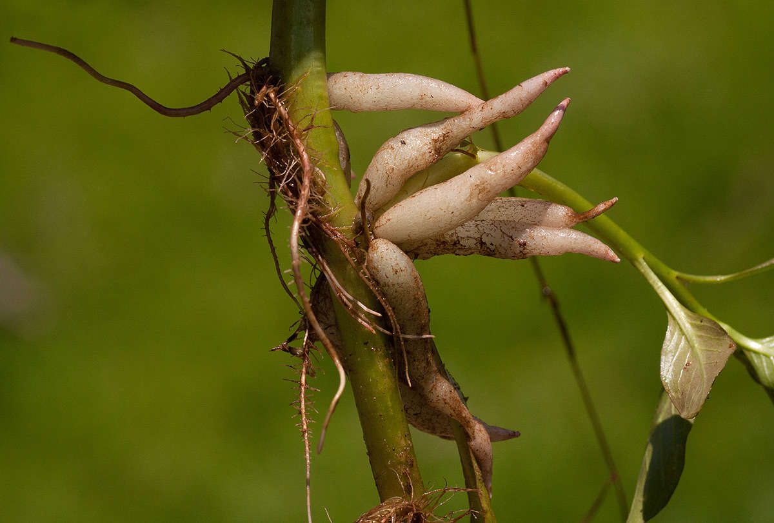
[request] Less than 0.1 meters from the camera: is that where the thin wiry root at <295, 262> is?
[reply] no
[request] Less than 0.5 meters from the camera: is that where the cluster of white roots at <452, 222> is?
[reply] yes
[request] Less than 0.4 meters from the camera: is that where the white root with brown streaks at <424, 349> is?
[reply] yes
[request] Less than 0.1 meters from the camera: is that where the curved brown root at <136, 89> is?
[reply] no
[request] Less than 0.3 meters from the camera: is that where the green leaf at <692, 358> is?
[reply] yes
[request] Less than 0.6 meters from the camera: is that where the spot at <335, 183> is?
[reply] yes
